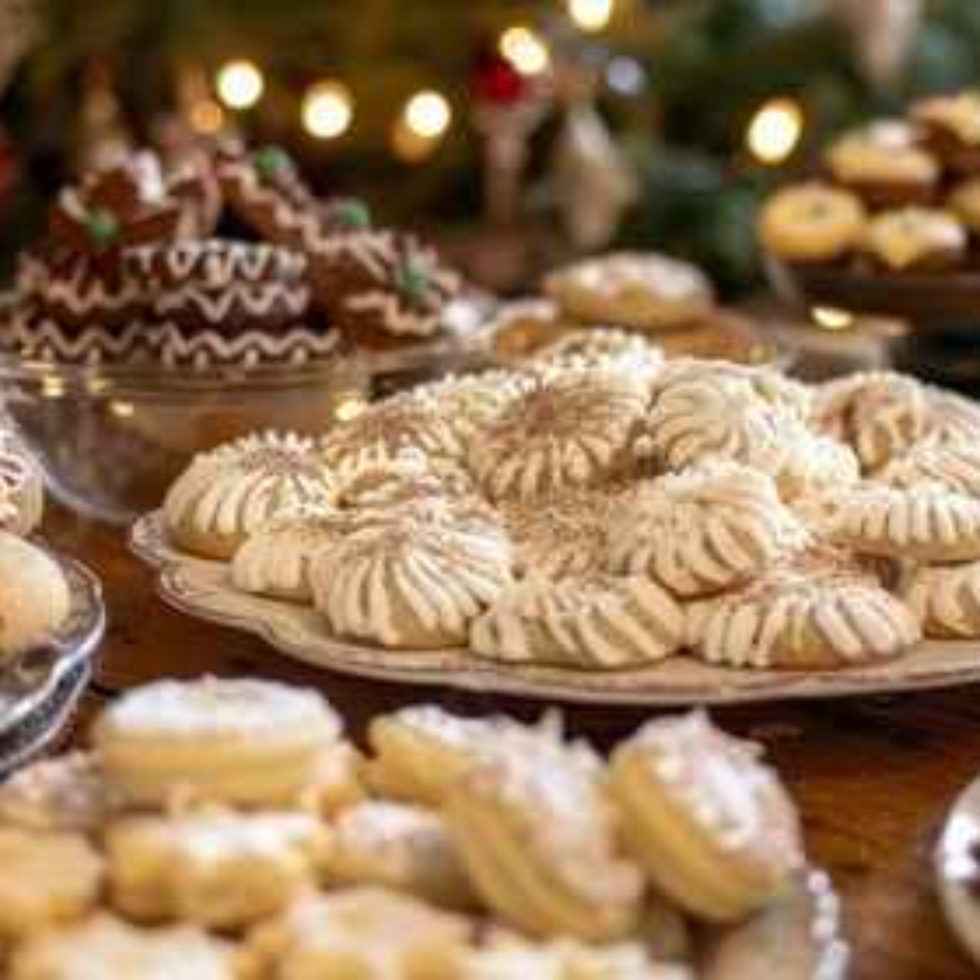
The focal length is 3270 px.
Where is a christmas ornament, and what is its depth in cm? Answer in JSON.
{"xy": [589, 176], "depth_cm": 199.6}
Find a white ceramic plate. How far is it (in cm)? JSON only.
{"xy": [656, 680], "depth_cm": 95.3}
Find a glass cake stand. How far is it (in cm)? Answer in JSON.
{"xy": [971, 309], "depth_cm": 138.1}
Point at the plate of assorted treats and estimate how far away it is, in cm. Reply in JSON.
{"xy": [666, 533], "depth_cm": 98.7}
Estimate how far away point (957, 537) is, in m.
1.00
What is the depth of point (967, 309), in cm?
138.1
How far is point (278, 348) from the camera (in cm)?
120.4
